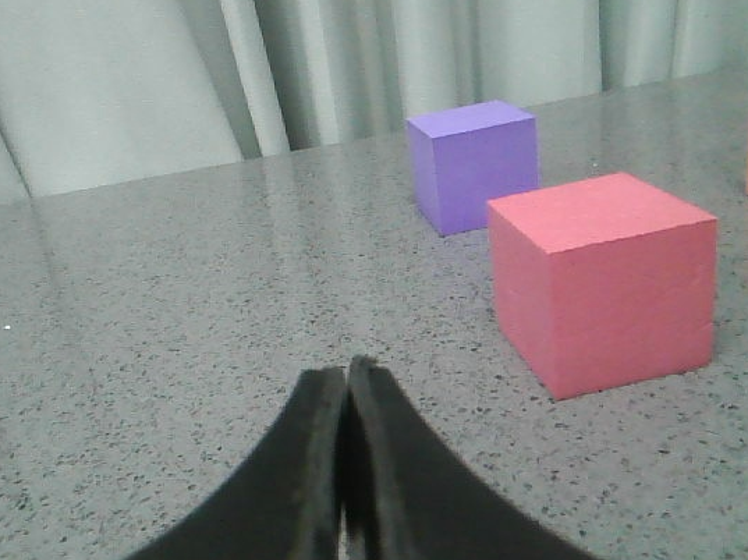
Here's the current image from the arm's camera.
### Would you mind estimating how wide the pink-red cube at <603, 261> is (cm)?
About 8.4 cm

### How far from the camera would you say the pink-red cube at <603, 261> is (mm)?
About 226 mm

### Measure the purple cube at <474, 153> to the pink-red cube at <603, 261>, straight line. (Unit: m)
About 0.166 m

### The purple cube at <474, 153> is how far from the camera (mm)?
About 381 mm

